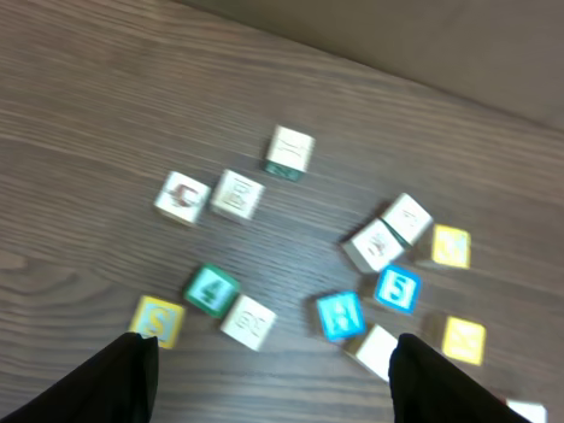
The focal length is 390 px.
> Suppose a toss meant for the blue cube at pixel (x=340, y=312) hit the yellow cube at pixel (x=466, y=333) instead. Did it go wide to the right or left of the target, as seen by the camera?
Right.
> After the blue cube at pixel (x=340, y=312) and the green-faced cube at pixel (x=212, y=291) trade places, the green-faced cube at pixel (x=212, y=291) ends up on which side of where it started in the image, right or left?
Right.
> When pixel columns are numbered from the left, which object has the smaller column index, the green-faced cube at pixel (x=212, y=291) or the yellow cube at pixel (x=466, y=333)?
The green-faced cube.
